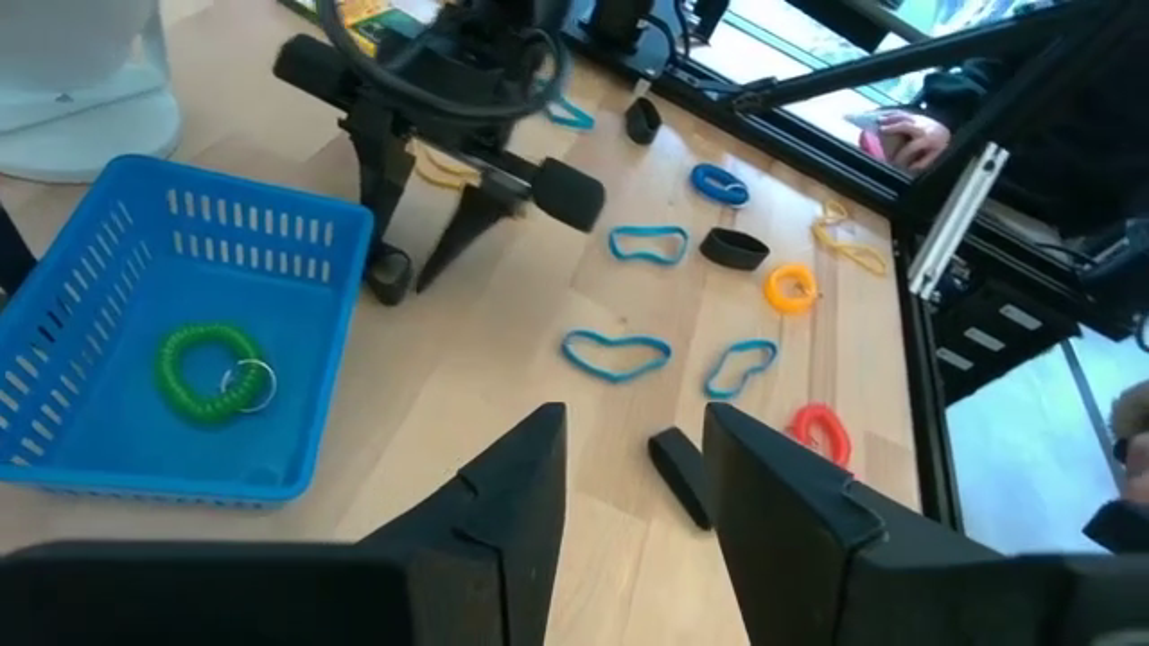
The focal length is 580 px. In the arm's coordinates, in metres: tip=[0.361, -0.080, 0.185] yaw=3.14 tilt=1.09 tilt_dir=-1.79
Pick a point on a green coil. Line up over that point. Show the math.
Green coil: pixel (209, 411)
Where the gripper would land: (436, 643)
Error right in the picture ≈ -0.116 m
Error up in the picture ≈ 0.082 m
Picture right, in the arm's axes = (cos(yaw), sin(yaw)) = (cos(3.14), sin(3.14)) = (-1.000, 0.002)
Picture up, in the arm's axes = (-sin(yaw), cos(yaw)) = (-0.002, -1.000)
Move = error right × picture right + error up × picture up = -0.116 × (-1.000, 0.002) + 0.082 × (-0.002, -1.000) = (0.116, -0.082) m
Target = tip + move = (0.361, -0.080) + (0.116, -0.082) = (0.477, -0.162) m
Length of the move = √(0.116² + (-0.082)²) = 0.142 m
Lined up already (within 0.02 m)? 0.142 ≥ 0.02, so no
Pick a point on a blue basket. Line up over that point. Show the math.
Blue basket: pixel (192, 244)
Where the gripper would land: (436, 643)
Error right in the picture ≈ -0.155 m
Error up in the picture ≈ 0.167 m
Picture right, in the arm's axes = (cos(yaw), sin(yaw)) = (cos(3.14), sin(3.14)) = (-1.000, 0.002)
Picture up, in the arm's axes = (-sin(yaw), cos(yaw)) = (-0.002, -1.000)
Move = error right × picture right + error up × picture up = -0.155 × (-1.000, 0.002) + 0.167 × (-0.002, -1.000) = (0.155, -0.167) m
Target = tip + move = (0.361, -0.080) + (0.155, -0.167) = (0.516, -0.247) m
Length of the move = √(0.155² + (-0.167)²) = 0.228 m
Lined up already (within 0.02 m)? 0.228 ≥ 0.02, so no
